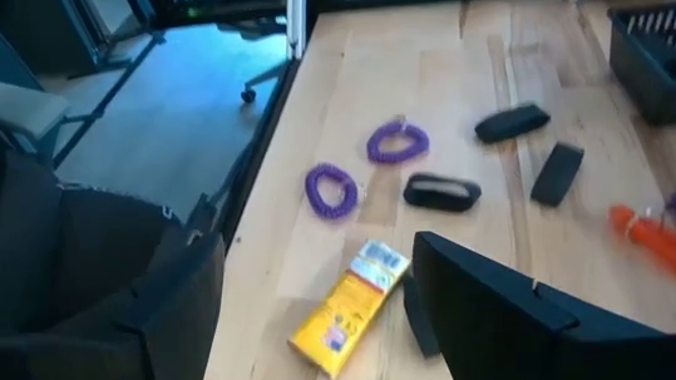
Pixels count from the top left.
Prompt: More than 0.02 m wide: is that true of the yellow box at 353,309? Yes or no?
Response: Yes

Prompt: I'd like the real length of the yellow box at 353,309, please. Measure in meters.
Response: Approximately 0.096 m

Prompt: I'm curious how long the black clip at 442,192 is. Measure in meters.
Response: Approximately 0.053 m

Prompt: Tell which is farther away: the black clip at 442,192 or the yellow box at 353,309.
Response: The black clip

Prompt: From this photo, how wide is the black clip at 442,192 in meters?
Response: Approximately 0.027 m

